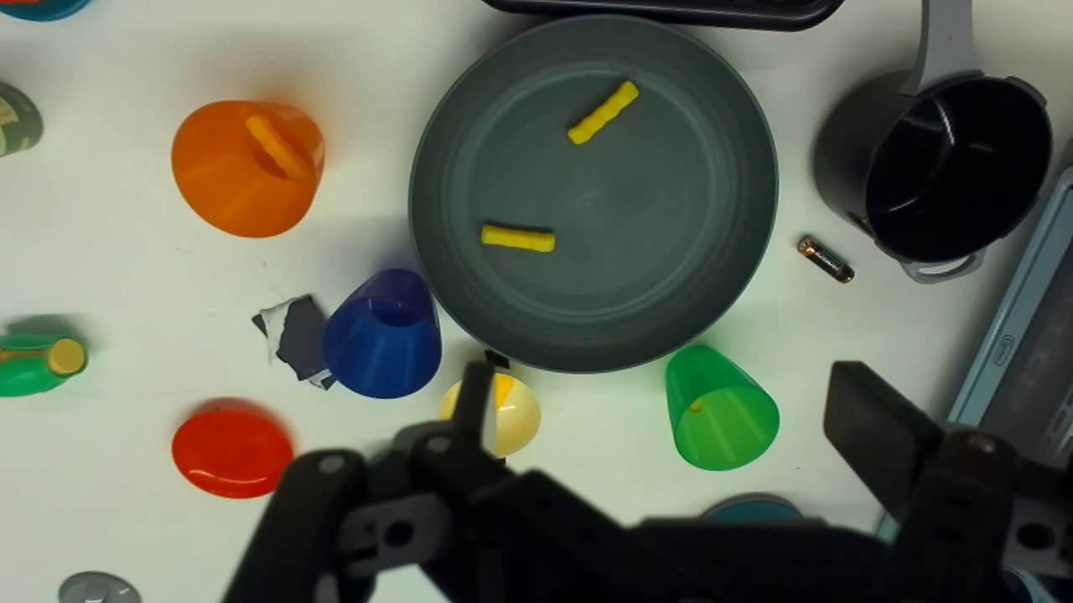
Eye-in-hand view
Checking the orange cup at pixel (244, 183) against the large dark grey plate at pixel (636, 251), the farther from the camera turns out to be the large dark grey plate.
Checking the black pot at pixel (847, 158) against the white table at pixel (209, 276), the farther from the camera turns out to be the white table.
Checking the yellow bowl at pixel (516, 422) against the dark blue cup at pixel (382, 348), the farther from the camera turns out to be the yellow bowl.
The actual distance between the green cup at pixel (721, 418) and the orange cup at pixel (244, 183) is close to 398 millimetres.
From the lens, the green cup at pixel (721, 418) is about 505 millimetres away.
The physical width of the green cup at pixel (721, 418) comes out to 96 millimetres.
